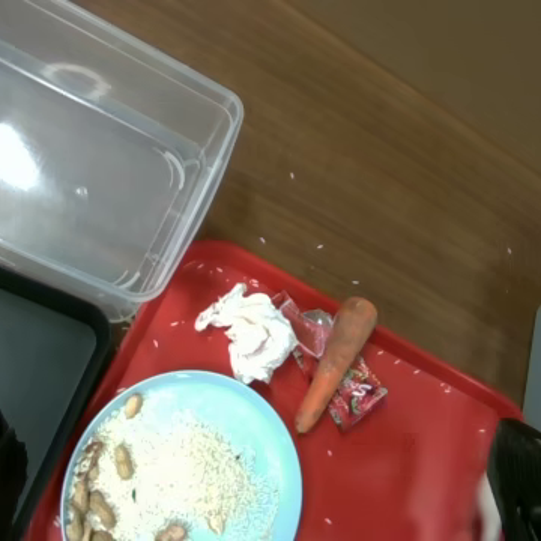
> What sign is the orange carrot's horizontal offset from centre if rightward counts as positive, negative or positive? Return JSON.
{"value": "positive"}
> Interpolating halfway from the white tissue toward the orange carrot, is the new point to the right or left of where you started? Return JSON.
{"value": "right"}
